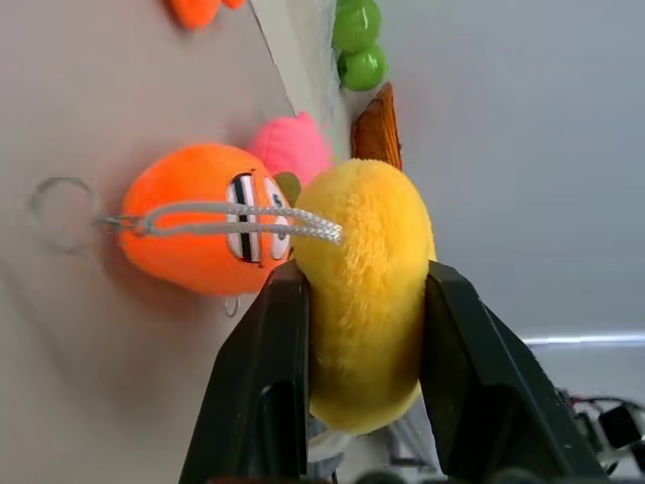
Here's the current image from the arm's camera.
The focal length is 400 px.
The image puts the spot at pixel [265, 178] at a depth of 16.0 cm.
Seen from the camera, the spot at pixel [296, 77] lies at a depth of 36.2 cm.
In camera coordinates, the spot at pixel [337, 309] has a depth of 7.5 cm.
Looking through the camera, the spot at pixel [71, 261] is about 11.5 cm away.
